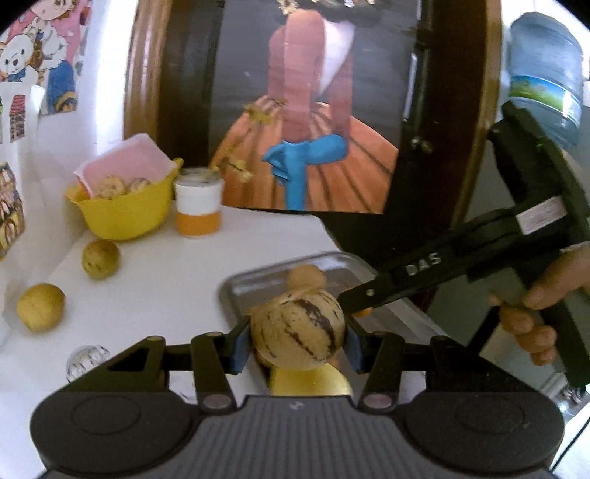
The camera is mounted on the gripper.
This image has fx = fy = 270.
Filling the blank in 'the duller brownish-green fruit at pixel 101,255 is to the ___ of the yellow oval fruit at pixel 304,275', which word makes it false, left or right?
right
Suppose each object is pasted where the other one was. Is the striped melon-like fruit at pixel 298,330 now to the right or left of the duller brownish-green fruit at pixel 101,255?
left
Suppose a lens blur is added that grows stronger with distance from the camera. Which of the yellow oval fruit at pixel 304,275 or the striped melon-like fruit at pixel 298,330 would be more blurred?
the yellow oval fruit
